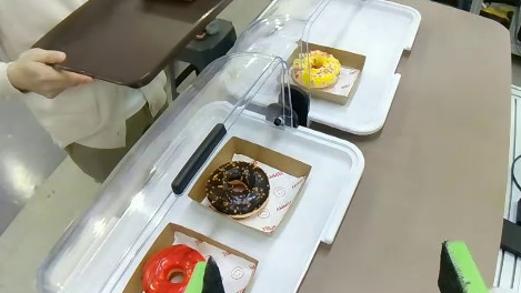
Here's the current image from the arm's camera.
If I want to set a napkin beside the yellow donut located at (316, 69) on the side away from the chocolate donut located at (237, 187), which side of the yellow donut located at (316, 69) is that in the image, right or left?
A: right
B: left
-> A
Pushing the chocolate donut located at (237, 187) over toward the yellow donut located at (316, 69): right or left, camera view?
A: left
B: right
-> B
Is it true that the red donut located at (178, 259) is anywhere but the left half of the image?
A: yes
B: no
-> B
In an upside-down mirrored copy of this picture, flipped only top to bottom, which half holds the red donut located at (178, 259): left or right?
A: left
B: right
-> A
